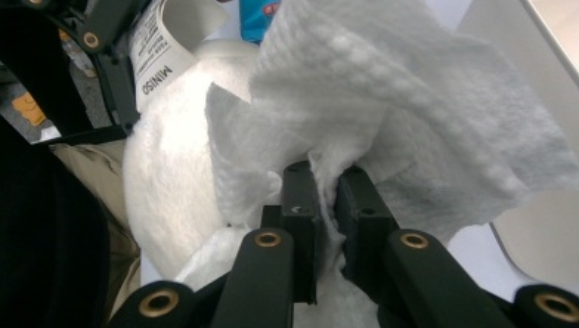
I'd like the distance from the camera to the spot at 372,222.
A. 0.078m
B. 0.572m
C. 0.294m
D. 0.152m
A
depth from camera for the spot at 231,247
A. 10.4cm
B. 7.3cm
A
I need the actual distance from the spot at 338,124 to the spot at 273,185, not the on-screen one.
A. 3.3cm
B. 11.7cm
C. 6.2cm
A
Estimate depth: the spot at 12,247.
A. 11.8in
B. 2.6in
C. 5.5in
A
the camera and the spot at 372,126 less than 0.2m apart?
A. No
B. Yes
B
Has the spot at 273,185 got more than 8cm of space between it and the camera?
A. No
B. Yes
B
